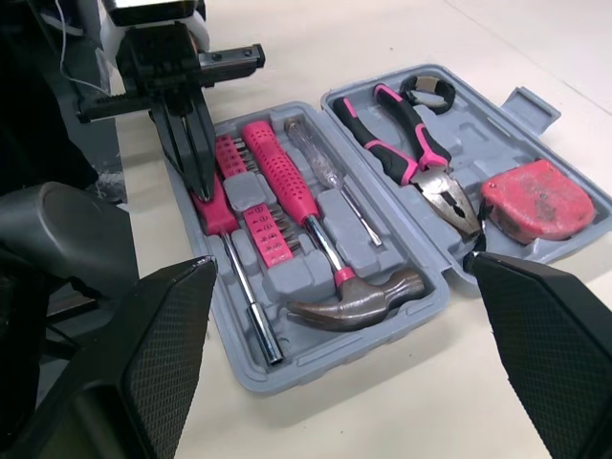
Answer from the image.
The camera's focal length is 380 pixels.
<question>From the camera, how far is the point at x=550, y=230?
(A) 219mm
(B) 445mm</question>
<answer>A</answer>
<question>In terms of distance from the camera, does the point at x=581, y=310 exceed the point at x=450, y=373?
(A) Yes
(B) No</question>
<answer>B</answer>
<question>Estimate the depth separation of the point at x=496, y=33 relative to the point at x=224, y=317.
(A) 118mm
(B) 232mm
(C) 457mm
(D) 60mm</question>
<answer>B</answer>
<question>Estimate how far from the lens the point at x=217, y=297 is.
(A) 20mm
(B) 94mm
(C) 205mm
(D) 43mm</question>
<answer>C</answer>
